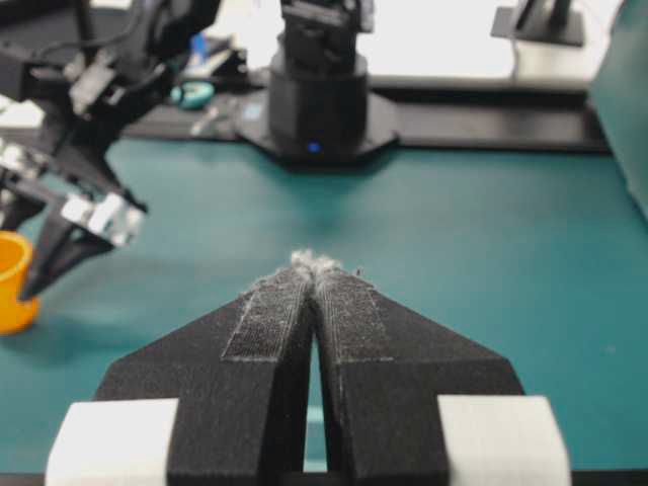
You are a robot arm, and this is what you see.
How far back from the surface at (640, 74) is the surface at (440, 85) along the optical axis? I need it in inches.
5.4 inches.

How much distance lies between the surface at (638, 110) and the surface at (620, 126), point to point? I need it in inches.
1.3 inches.

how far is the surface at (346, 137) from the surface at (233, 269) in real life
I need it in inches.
6.5 inches.

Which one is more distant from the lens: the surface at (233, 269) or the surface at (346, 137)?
The surface at (346, 137).

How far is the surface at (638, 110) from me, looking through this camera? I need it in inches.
19.6 inches.

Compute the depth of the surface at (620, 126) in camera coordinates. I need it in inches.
20.9 inches.

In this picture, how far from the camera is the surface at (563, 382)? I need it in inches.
14.2 inches.

